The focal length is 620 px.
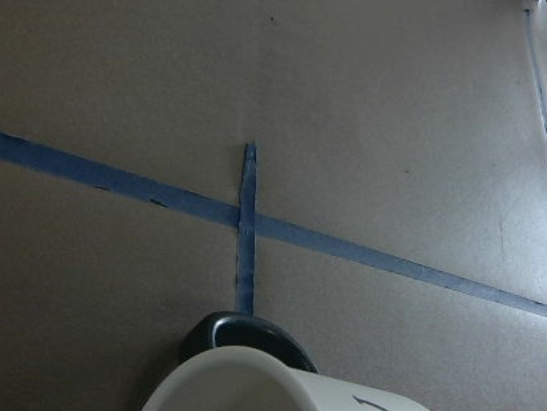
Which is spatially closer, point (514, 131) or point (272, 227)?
point (272, 227)

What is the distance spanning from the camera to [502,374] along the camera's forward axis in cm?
40.4

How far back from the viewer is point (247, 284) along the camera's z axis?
269 millimetres

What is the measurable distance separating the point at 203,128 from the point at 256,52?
0.207 ft

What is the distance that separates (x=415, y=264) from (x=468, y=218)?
0.088 metres

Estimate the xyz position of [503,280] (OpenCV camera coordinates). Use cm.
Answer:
(16.7, 5.5, 44.2)

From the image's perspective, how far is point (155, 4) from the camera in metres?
0.274

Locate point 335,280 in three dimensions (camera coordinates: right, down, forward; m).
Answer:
(0.031, 0.038, 0.310)

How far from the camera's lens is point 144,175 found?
0.247m

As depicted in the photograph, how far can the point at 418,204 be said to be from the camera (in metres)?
0.386

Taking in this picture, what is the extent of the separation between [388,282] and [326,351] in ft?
0.223

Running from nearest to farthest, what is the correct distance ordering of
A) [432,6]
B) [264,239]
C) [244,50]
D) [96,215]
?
1. [96,215]
2. [264,239]
3. [244,50]
4. [432,6]

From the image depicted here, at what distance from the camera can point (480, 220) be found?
0.442 metres

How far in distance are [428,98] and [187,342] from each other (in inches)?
11.04

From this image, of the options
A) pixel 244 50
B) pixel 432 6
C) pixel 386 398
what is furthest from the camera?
pixel 432 6

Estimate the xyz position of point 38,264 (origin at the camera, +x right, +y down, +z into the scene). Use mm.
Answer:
(-76, 19, 209)

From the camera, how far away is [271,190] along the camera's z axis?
0.967 feet

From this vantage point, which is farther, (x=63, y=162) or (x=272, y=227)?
(x=272, y=227)

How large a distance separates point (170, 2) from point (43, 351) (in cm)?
16.0

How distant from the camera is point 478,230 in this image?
434 millimetres

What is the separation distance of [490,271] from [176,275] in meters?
0.266

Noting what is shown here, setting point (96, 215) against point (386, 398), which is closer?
point (386, 398)

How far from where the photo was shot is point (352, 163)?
34.7 centimetres
